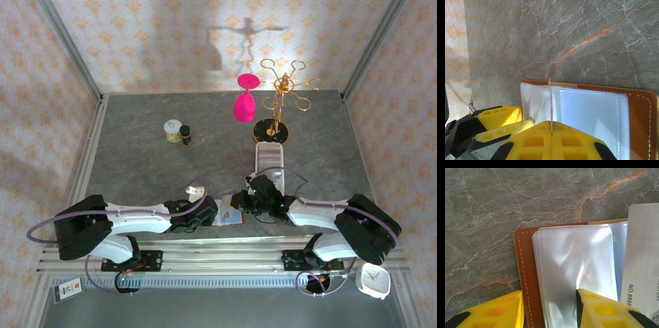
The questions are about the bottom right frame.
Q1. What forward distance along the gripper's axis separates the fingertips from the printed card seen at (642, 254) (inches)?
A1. 0.4 inches

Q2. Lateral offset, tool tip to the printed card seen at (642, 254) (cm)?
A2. 6.2 centimetres to the right

